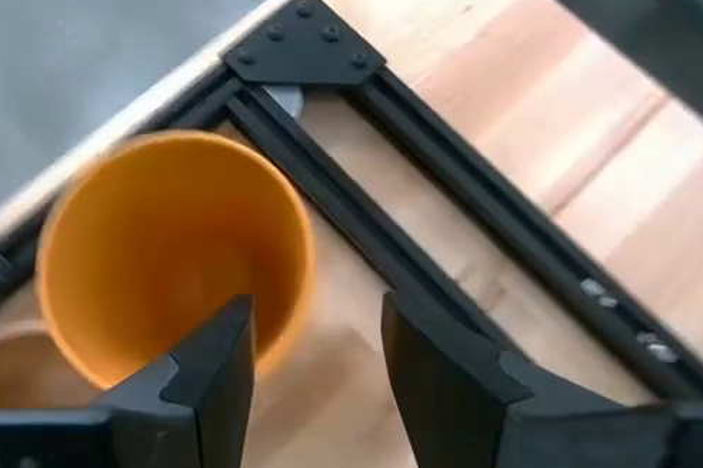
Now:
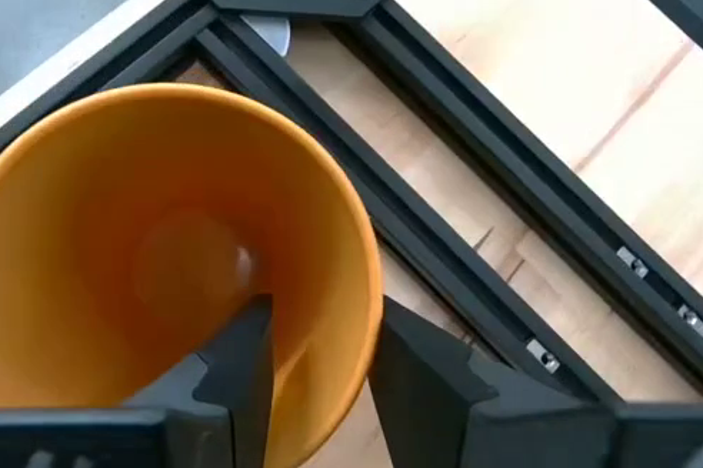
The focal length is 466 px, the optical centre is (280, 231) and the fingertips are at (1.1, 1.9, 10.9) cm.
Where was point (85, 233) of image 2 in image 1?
[134, 258]
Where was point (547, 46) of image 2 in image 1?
[529, 102]
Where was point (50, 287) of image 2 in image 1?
[109, 297]
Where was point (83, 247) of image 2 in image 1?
[132, 268]
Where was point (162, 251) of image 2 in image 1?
[191, 274]
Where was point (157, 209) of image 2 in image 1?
[188, 240]
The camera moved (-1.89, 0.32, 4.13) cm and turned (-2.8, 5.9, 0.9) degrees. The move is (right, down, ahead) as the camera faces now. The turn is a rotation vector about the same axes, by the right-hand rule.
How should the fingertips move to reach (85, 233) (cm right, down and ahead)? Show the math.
Match in image 1: (134, 258)
Lens distortion: small
Corrected for the turn = (134, 258) rotated by (2.8, -5.9, -0.9) degrees = (80, 239)
Shift in y = 239 - 233 = 6 px, too small to triangulate
Depth ~ 11.9 cm
Right of the camera = (x - centre x) * depth / focal length = (85 - 280) * 11.9 / 466 = -5.0 cm
Down from the camera = (y - centre y) * depth / focal length = (233 - 231) * 11.9 / 466 = 0.1 cm
From the fingertips = (right, down, depth) - fingertips = (-5.0, 0.1, 11.9) - (1.1, 1.9, 10.9) = (-6.1, -1.8, 1.0) cm
Is that point where the fingertips would close? no
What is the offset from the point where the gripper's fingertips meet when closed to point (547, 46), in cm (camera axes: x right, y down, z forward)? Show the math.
Match in image 1: (529, 102)
Lens distortion: small
Corrected for the turn = (529, 102) rotated by (2.8, -5.9, -0.9) degrees = (471, 80)
Shift in x = 471 - 547 = -76 px
Pixels from centre = 471 - 280 = 191 px
Depth = (focal length * move right - pixels from centre * move ahead) / shift = (466 * (-1.89) - 191 * 4.13) / (-76) = (-880.74 - 788.83) / (-76) = -1669.57 / (-76) = 22.0 cm
Right of the camera ~ 12.8 cm
Down from the camera ~ -8.9 cm
From the fingertips = (right, down, depth) - fingertips = (12.8, -8.9, 22.0) - (1.1, 1.9, 10.9) = (11.7, -10.8, 11.1) cm
Is that point where the fingertips would close? no
